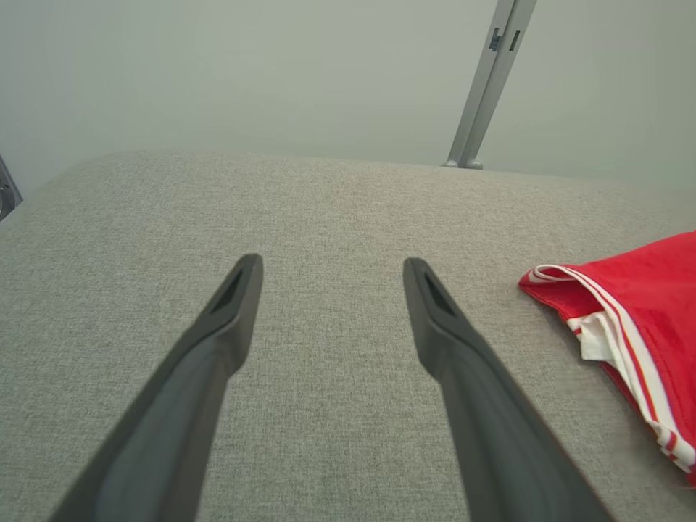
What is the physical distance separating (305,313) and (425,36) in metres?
0.566

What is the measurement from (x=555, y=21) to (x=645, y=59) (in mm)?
219

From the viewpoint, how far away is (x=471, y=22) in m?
0.597

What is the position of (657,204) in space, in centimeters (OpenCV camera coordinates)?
(37.3, -6.8, 44.5)

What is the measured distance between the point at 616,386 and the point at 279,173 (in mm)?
342

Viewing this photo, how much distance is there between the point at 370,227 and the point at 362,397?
6.39 inches

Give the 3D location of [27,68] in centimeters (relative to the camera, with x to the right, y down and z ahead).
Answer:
(-51.7, -31.2, 51.4)

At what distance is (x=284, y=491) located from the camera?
0.177 metres

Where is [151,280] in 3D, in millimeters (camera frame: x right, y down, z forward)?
(-145, 15, 254)

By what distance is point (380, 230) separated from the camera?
1.083 feet

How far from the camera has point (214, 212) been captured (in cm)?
32.2

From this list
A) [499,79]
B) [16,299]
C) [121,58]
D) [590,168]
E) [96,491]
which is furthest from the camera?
[590,168]

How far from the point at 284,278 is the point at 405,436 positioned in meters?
0.135

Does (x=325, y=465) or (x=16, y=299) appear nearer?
(x=325, y=465)

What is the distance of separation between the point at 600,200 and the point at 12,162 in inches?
37.88

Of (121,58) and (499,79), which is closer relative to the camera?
(121,58)

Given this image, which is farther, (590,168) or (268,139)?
(590,168)

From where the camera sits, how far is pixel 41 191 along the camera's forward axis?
33.2cm

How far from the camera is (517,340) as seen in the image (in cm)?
25.9

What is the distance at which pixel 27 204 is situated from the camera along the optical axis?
0.314 meters

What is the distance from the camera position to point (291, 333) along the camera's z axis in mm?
238

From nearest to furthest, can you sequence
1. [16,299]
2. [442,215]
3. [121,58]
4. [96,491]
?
[96,491] → [16,299] → [442,215] → [121,58]

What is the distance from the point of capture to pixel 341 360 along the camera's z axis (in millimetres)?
229
